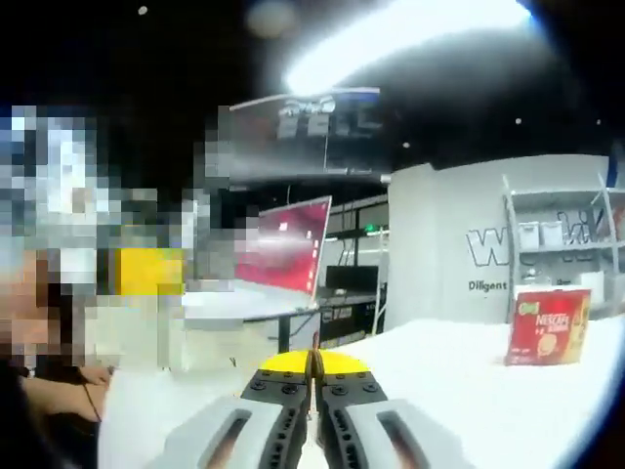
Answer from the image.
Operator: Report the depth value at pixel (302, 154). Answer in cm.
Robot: The camera sees pixel (302, 154) at a depth of 50.1 cm.
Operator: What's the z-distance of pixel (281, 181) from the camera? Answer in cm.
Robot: Relative to the camera, pixel (281, 181) sits at a depth of 51.8 cm.
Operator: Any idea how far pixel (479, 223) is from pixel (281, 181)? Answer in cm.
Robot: The 3D distance between pixel (479, 223) and pixel (281, 181) comes to 260.8 cm.
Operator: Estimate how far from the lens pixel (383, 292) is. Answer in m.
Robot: Pixel (383, 292) appears at a camera distance of 2.477 m.
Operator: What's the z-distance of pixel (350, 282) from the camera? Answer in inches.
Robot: The depth of pixel (350, 282) is 131.9 in.
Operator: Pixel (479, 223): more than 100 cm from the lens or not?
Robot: Yes
